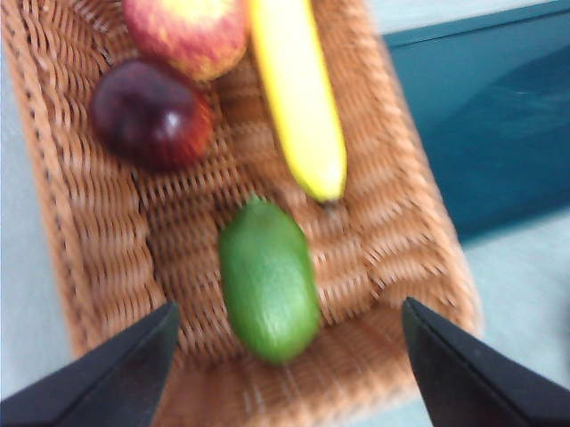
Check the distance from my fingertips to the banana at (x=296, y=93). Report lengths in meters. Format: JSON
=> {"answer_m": 0.152}
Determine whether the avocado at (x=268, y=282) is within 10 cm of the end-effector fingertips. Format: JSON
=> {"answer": true}
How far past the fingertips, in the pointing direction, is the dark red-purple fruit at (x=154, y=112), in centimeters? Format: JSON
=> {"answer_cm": 10.5}
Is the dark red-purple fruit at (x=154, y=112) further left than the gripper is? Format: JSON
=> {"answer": true}
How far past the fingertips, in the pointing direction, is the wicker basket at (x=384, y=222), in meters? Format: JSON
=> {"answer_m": 0.123}
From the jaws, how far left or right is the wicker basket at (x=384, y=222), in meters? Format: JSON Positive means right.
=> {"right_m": 0.055}
